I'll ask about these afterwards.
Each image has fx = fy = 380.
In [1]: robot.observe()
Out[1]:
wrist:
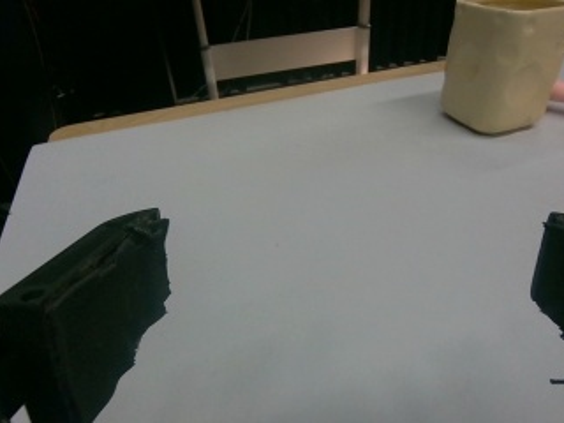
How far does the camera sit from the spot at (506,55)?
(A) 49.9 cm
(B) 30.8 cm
(B) 30.8 cm
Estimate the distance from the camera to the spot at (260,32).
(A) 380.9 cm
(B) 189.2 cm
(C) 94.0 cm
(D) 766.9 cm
(B) 189.2 cm
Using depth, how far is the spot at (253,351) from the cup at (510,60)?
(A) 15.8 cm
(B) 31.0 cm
(B) 31.0 cm
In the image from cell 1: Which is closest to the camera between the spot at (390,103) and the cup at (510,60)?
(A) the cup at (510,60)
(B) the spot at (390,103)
(A) the cup at (510,60)
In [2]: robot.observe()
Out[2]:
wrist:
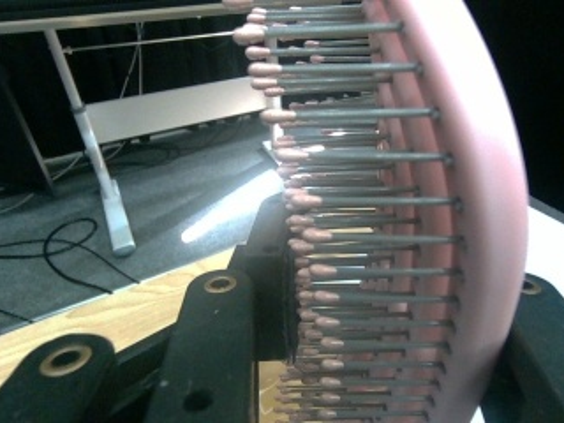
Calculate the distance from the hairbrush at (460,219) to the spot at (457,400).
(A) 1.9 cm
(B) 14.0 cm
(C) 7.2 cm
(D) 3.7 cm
(D) 3.7 cm
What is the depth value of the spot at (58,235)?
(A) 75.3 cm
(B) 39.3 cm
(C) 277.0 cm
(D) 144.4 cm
(D) 144.4 cm
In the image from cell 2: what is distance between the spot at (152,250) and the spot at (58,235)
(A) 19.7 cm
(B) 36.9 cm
(B) 36.9 cm
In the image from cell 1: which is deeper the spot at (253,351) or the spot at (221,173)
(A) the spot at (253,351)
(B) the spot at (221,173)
(B) the spot at (221,173)
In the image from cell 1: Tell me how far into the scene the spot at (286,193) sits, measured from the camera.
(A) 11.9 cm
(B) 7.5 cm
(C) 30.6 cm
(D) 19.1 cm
(C) 30.6 cm
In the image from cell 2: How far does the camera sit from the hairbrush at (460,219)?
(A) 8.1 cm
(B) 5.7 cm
(B) 5.7 cm
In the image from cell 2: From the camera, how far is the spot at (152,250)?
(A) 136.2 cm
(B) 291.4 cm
(A) 136.2 cm
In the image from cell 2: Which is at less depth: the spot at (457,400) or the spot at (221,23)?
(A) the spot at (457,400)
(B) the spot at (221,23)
(A) the spot at (457,400)
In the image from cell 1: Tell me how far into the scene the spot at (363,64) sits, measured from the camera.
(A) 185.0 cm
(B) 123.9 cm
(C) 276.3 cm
(A) 185.0 cm
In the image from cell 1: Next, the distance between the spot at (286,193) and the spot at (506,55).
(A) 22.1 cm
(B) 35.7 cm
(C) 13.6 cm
(A) 22.1 cm
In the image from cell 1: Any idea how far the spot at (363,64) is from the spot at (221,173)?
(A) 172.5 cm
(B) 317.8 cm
(A) 172.5 cm
